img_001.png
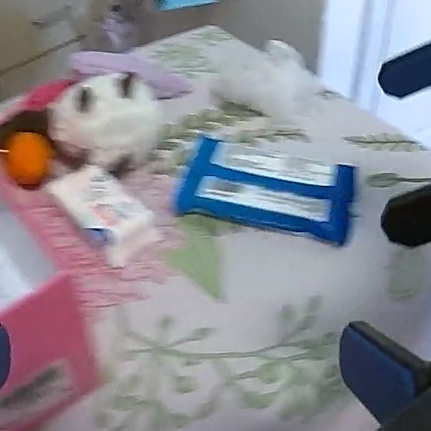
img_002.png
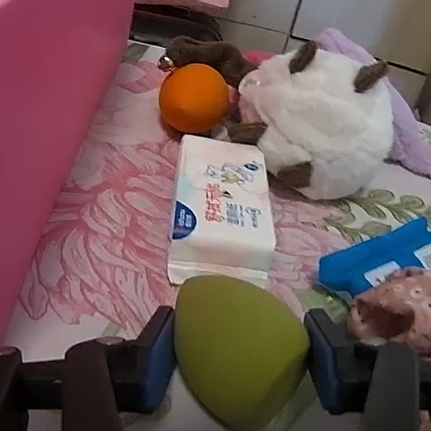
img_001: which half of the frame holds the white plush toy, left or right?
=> left
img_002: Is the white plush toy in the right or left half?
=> right
